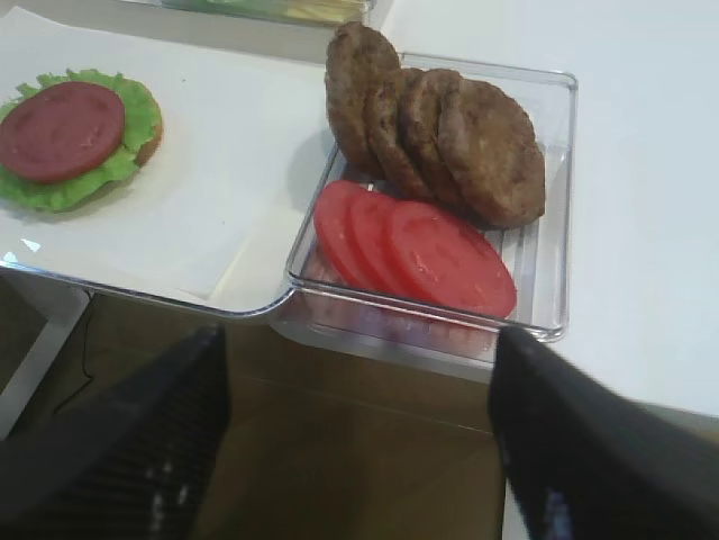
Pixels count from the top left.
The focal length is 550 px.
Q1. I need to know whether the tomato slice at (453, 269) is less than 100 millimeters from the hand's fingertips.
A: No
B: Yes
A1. A

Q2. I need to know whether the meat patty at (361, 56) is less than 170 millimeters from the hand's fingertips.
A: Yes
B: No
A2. B

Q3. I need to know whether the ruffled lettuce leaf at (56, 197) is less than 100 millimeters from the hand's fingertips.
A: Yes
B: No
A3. B

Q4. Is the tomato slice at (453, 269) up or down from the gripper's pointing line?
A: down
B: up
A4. A

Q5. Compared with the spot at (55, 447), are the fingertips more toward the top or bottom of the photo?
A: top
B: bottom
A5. A

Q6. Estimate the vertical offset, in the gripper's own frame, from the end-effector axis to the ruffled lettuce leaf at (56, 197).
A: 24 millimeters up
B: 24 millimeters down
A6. B

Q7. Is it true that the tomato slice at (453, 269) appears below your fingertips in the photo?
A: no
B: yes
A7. A

